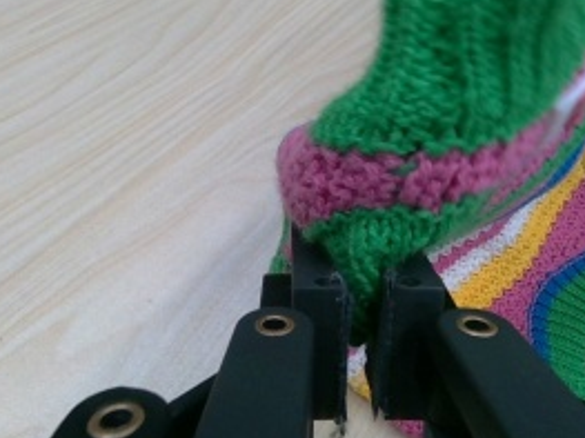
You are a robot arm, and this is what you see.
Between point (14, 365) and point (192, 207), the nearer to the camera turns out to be point (14, 365).
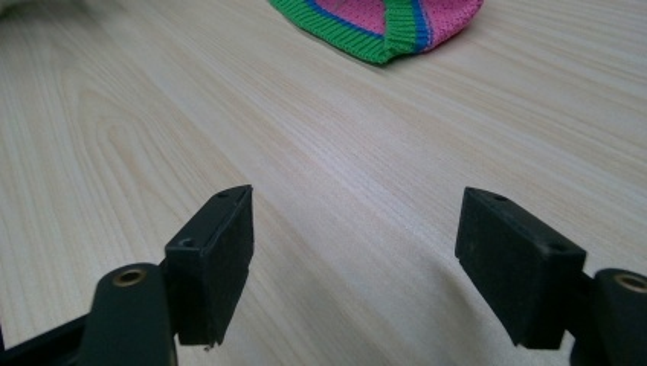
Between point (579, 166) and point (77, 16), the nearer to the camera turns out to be point (579, 166).
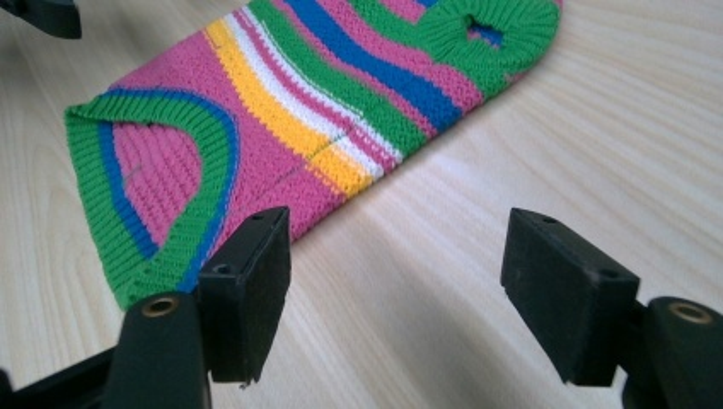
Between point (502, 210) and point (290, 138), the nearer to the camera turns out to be point (502, 210).
